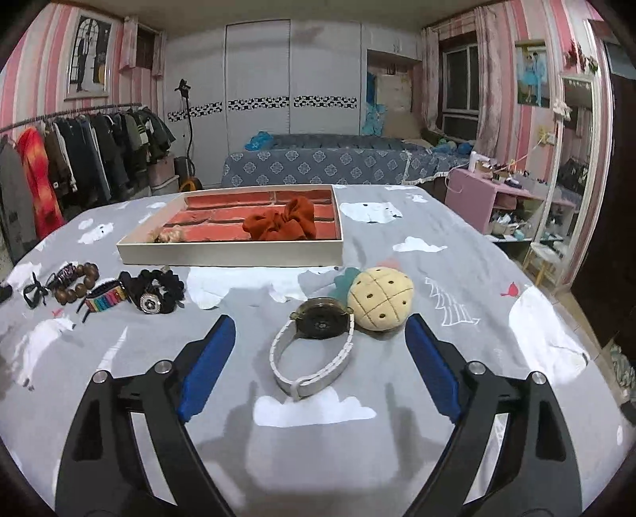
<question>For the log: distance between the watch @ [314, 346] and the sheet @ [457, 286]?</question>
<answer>Going straight from the watch @ [314, 346] to the sheet @ [457, 286] covers 174 millimetres.</answer>
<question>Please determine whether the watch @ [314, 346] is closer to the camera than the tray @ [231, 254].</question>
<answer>Yes.</answer>
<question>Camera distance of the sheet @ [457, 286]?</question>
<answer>From the viewpoint of this photo, the sheet @ [457, 286] is 243 millimetres away.</answer>
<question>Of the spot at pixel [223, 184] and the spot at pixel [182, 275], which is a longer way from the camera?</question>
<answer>Checking the spot at pixel [223, 184] against the spot at pixel [182, 275], the farther from the camera turns out to be the spot at pixel [223, 184].</answer>
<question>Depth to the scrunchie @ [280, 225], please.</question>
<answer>The camera sees the scrunchie @ [280, 225] at a depth of 314 millimetres.</answer>
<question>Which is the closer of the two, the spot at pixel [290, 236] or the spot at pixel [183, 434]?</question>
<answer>Measured from the camera, the closer of the spot at pixel [290, 236] and the spot at pixel [183, 434] is the spot at pixel [183, 434].</answer>
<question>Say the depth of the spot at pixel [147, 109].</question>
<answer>The camera is separated from the spot at pixel [147, 109] by 1845 millimetres.</answer>
